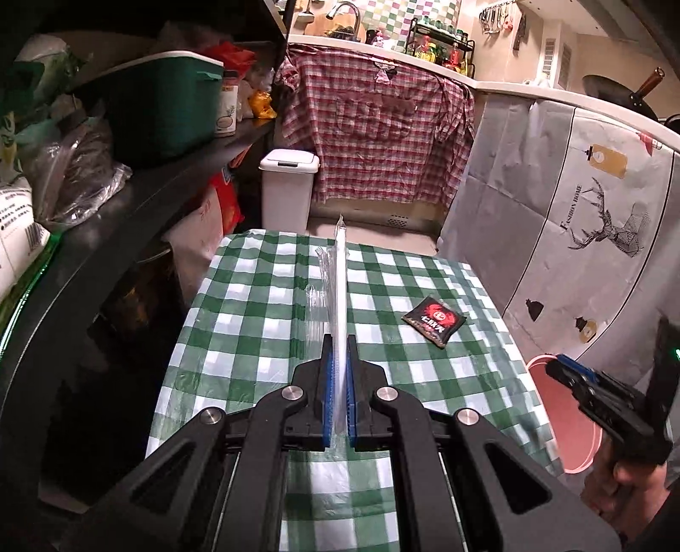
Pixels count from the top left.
Who is nearer to the camera, the spot at column 352, row 294 or the spot at column 357, row 142? The spot at column 352, row 294
From this vantage point, how far off is the spot at column 174, row 252? Round it. About 39cm
What is the distance between the camera and the spot at column 327, row 187? Round it. About 102cm
The spot at column 412, row 104: more than 50cm from the lens or not? Return a boolean. True
